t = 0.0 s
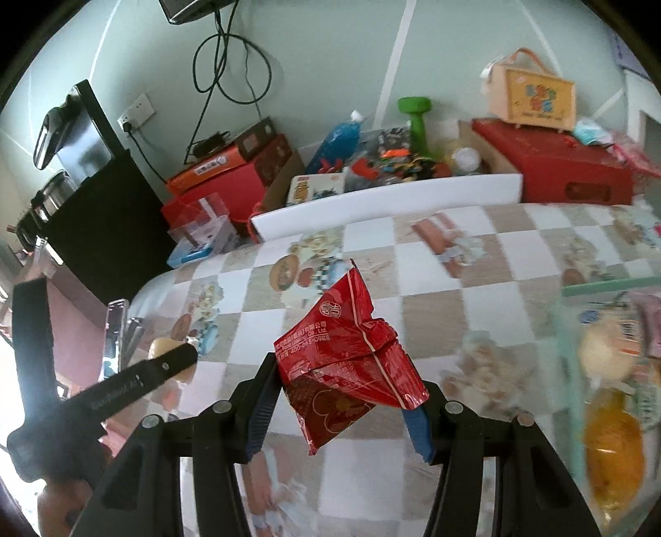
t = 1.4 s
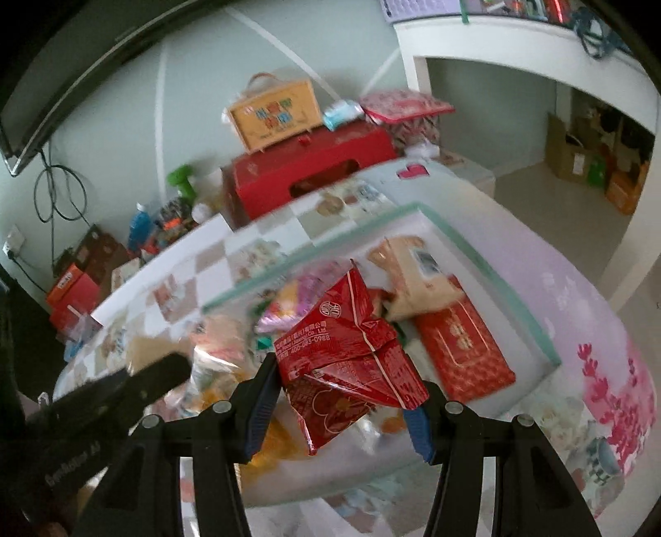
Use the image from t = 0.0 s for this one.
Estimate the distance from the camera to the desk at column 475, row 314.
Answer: I'd estimate 0.203 m.
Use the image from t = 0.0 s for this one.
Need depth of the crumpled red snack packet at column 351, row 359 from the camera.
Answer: Roughly 0.095 m from the viewpoint.
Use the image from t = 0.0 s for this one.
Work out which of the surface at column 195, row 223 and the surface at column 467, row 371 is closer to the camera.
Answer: Closer: the surface at column 467, row 371
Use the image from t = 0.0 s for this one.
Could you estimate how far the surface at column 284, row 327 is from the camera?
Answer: 0.259 m from the camera.
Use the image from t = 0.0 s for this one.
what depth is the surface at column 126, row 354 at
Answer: Estimated at 0.308 m.
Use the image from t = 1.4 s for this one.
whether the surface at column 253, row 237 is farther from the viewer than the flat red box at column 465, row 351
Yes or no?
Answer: yes
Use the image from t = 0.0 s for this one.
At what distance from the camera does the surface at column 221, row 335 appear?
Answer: About 0.280 m from the camera.
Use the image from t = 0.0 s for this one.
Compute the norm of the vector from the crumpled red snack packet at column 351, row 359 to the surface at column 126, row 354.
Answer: It comes to 0.420 m.
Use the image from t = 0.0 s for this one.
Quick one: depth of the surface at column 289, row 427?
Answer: The surface at column 289, row 427 sits about 0.191 m away.
